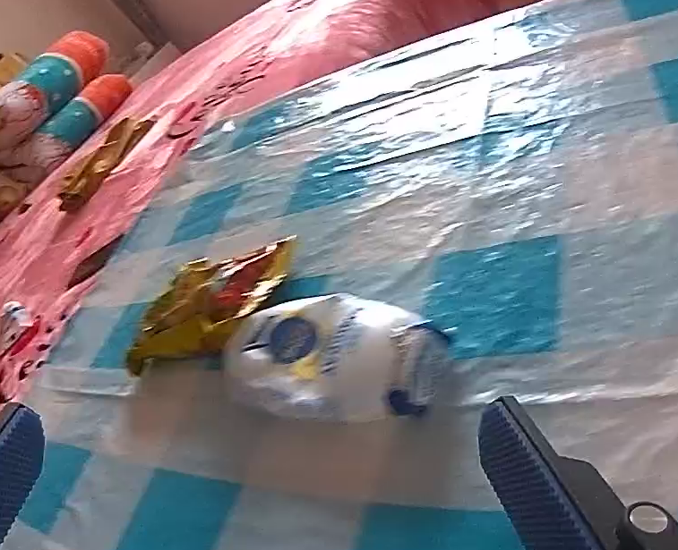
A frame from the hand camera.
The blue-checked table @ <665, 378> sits 14.6cm from the camera.
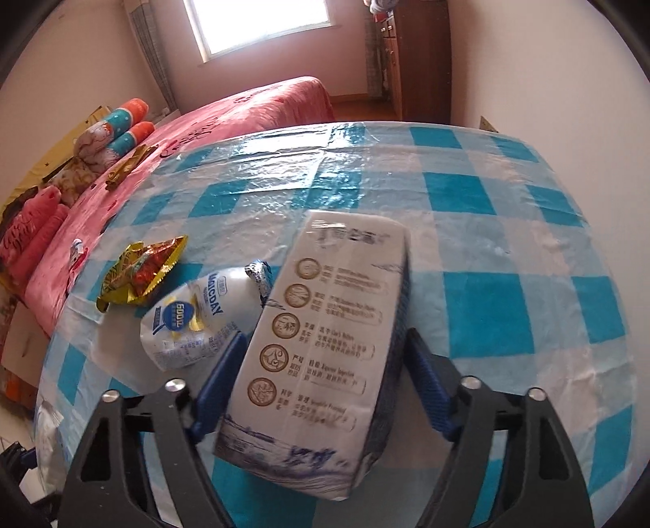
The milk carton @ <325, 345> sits 8.8cm from the camera.
